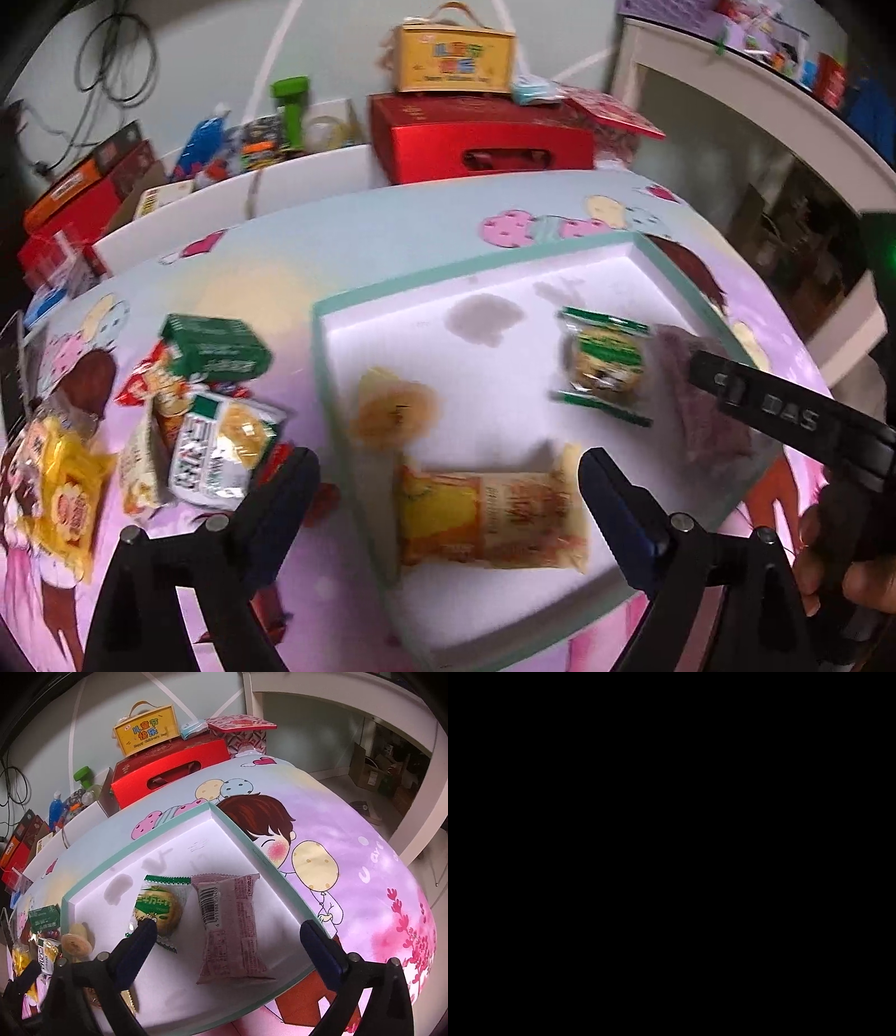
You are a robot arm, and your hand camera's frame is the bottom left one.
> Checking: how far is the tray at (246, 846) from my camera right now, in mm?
189 mm
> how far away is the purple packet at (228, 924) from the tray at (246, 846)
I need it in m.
0.095 m
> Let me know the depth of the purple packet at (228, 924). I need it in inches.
5.0 in
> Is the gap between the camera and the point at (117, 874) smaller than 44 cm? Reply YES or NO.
YES
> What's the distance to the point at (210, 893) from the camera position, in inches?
5.6 in
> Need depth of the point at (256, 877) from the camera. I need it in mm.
181 mm
